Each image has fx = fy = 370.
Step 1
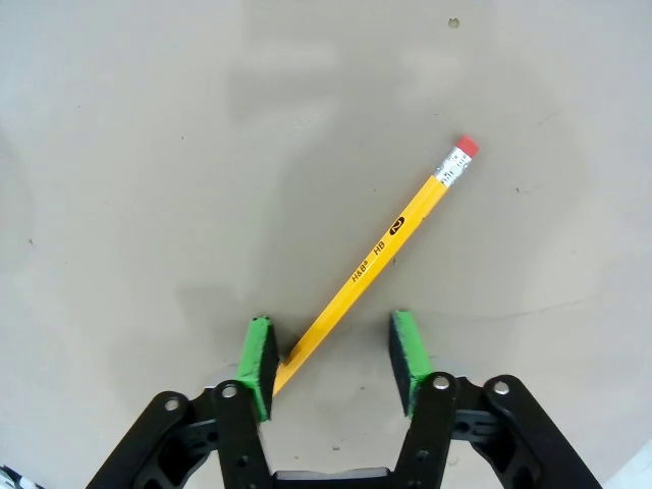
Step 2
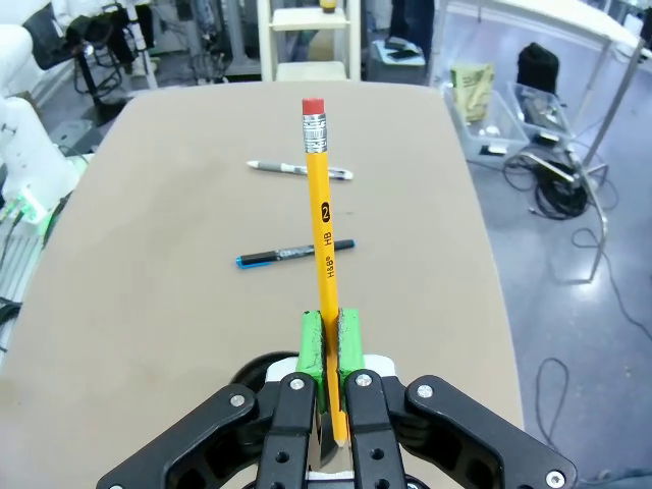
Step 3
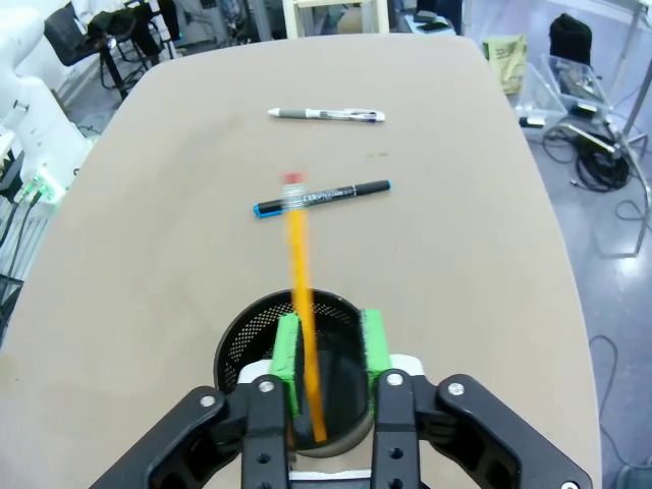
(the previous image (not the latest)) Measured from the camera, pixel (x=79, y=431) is 284 mm away.
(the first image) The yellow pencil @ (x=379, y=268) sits 128 mm from the camera.
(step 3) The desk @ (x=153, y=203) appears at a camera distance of 377 mm.
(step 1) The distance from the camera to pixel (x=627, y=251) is 126 mm.
